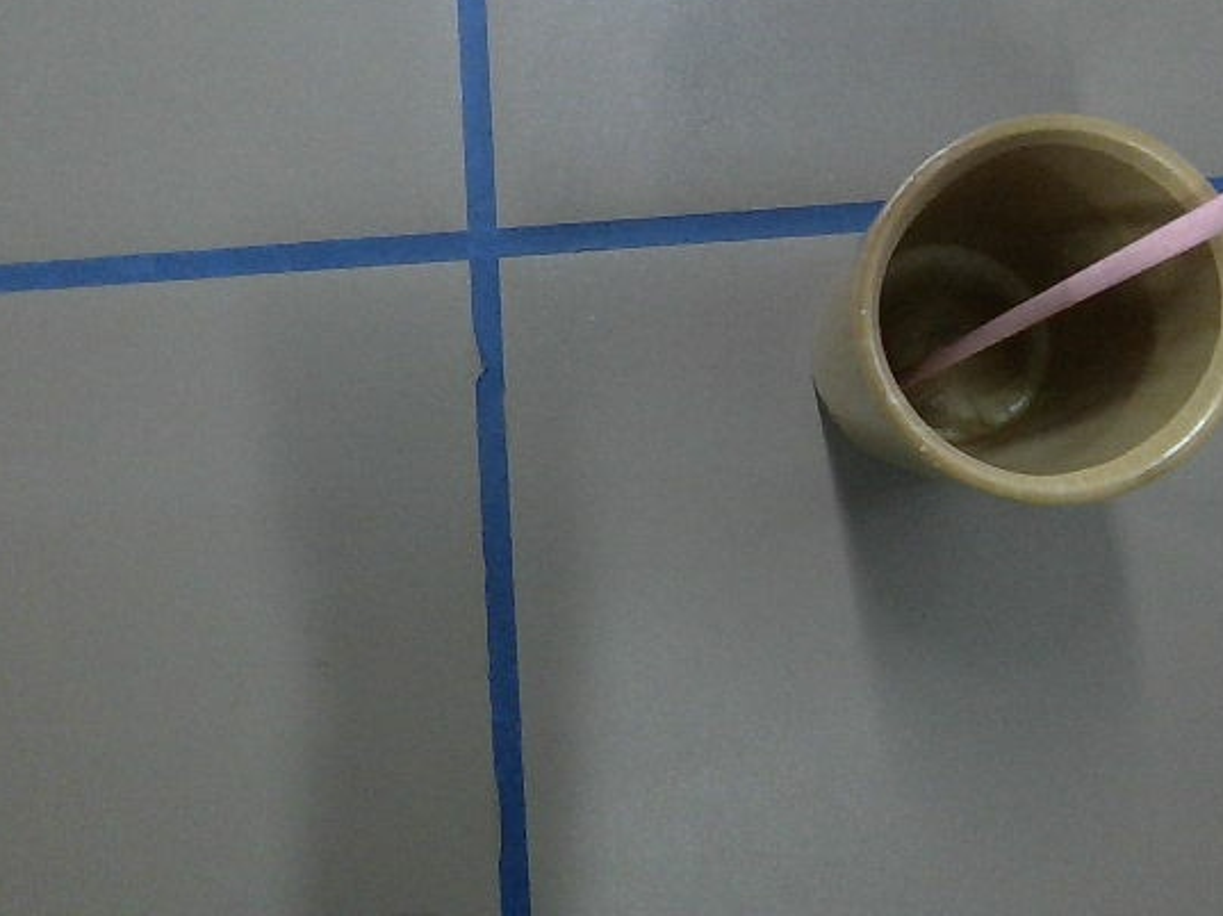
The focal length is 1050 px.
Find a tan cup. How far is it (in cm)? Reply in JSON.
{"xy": [1101, 397], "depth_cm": 28.1}
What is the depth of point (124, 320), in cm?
36.6
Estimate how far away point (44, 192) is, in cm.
36.9
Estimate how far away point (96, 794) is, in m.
0.359
